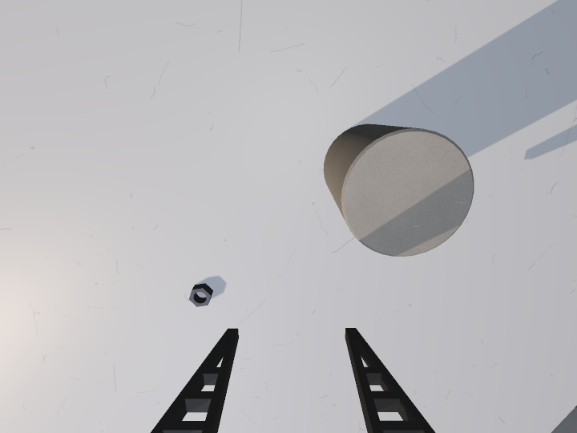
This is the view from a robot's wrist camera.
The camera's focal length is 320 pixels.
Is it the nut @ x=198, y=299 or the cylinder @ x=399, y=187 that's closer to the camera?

The cylinder.

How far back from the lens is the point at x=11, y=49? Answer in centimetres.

16.9 cm.

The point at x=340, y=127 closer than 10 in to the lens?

Yep.

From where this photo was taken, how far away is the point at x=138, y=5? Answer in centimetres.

16.2 cm.

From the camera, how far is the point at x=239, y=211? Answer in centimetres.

19.5 cm.

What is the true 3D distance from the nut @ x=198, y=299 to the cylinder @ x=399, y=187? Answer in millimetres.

152 mm.

